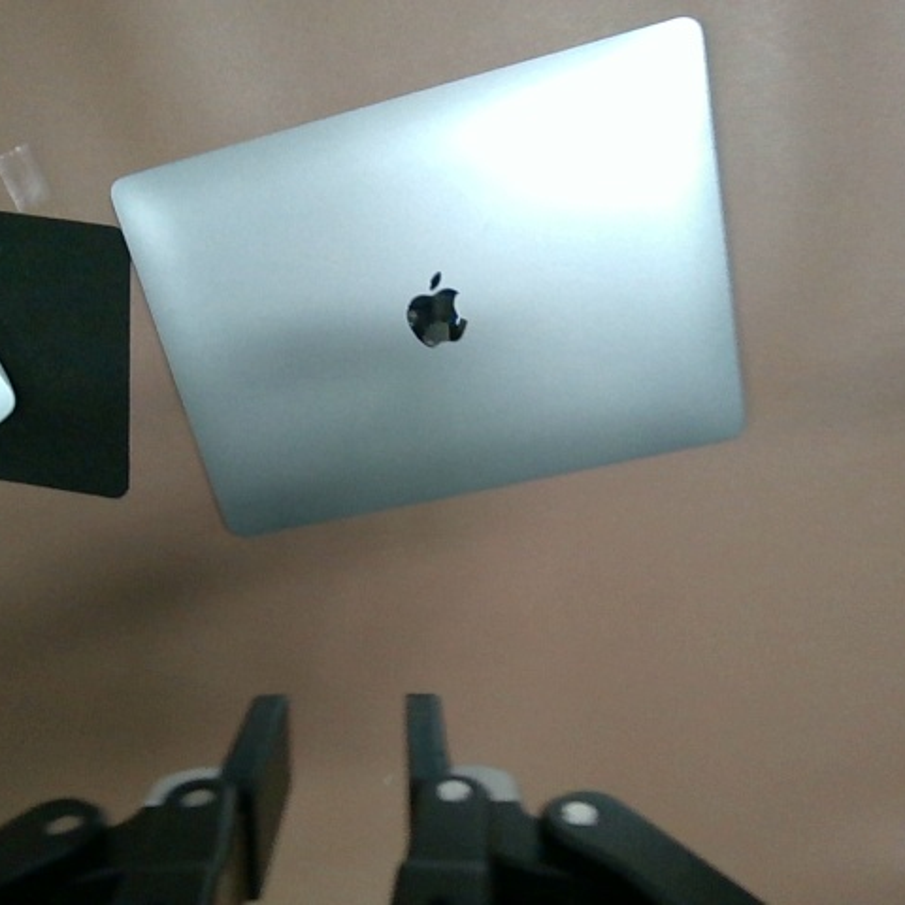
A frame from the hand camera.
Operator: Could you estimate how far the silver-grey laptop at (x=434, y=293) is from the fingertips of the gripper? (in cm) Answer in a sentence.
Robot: The Euclidean distance from the gripper fingertips to the silver-grey laptop at (x=434, y=293) is 27.1 centimeters.
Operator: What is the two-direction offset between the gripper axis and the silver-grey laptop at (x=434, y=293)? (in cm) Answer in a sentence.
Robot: The alignment correction needed for the silver-grey laptop at (x=434, y=293) in the gripper frame is 3.2 centimeters right and 13.1 centimeters up.
